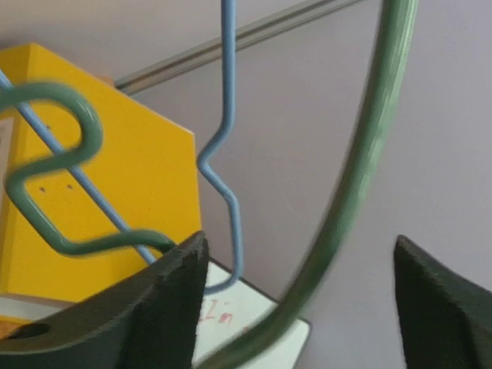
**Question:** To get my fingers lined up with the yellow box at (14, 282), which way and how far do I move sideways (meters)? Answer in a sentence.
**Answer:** For the fingers to line up with the yellow box at (14, 282), the hand should shift 0.274 meters left.

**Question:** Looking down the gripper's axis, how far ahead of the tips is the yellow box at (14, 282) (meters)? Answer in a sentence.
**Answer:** The along-axis distance from the fingertips to the yellow box at (14, 282) works out to 0.128 meters.

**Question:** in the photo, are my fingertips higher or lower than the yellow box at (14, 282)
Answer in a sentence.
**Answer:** In the photo, the fingertips appear higher than the yellow box at (14, 282).

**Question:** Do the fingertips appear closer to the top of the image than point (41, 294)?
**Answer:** Yes.

